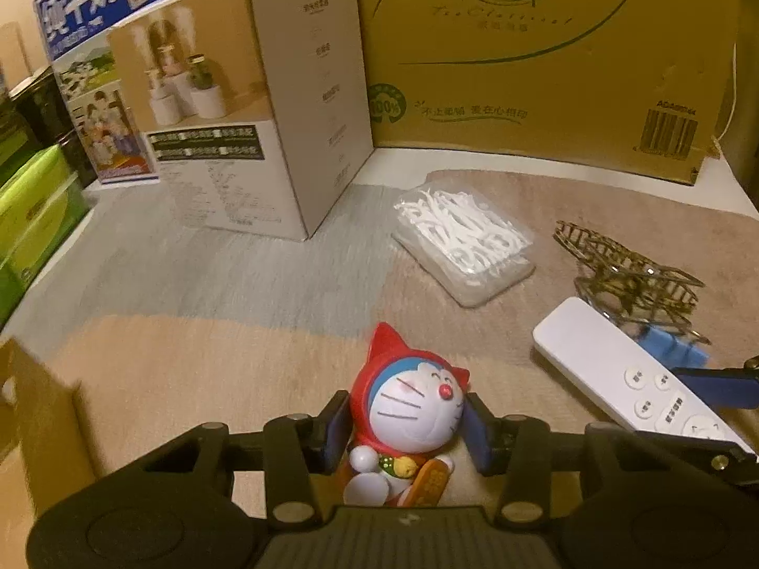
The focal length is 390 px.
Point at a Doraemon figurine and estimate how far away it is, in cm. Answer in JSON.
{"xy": [408, 395], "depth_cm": 13.2}
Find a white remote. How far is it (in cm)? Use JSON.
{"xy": [603, 362], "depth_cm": 17.1}
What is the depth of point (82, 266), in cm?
26.6
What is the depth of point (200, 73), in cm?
17.0
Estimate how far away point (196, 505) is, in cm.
5.6
